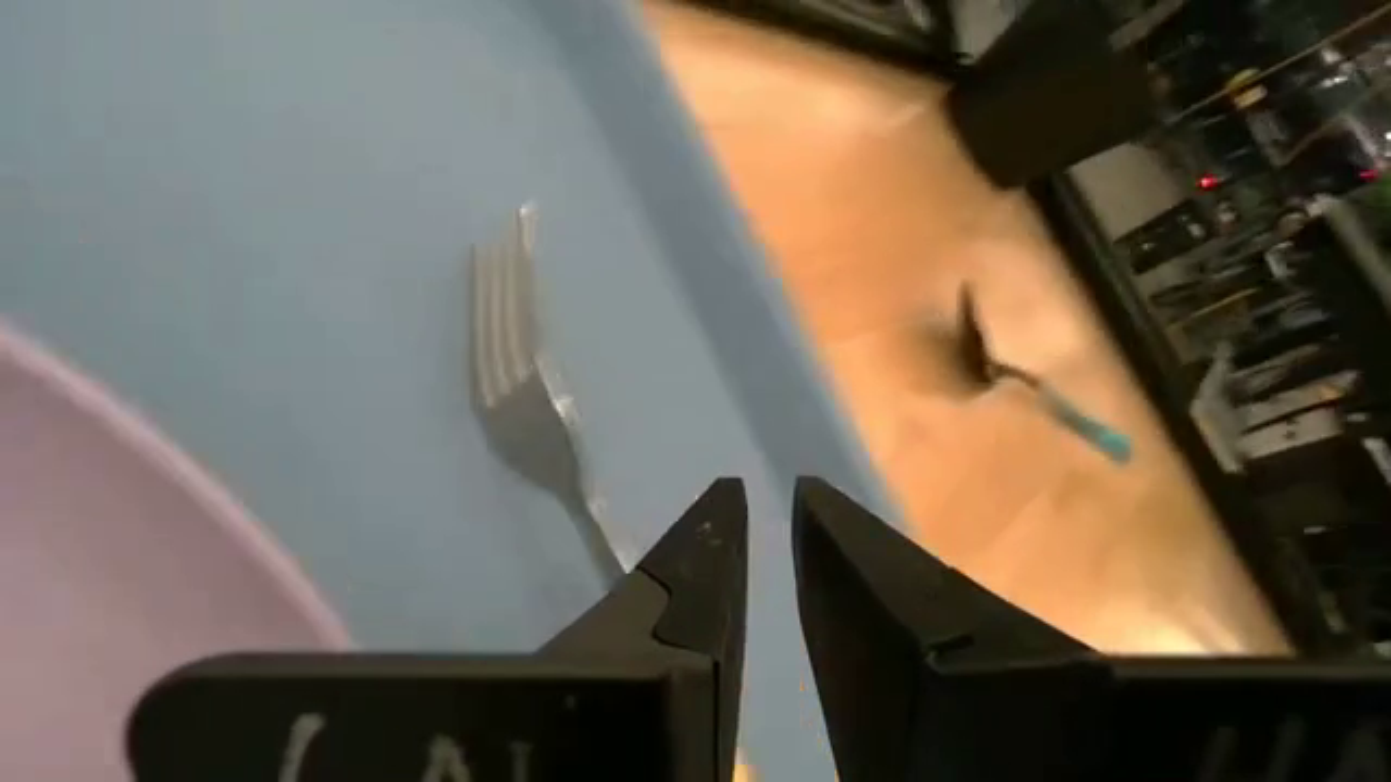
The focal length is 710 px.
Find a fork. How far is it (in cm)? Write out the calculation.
Location: (524, 402)
Edges: (481, 419), (571, 393)
Size in pixels = √((571 − 481)² + (419 − 393)²) = 94 px
Physical size ≈ 2.3 cm
Distance from the camera = focal length × physical size ÷ size in pixels = 710 × 2.3 ÷ 94 = 17.4 cm
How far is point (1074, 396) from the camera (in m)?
0.40
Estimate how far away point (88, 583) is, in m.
0.10
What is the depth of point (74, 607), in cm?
9.9
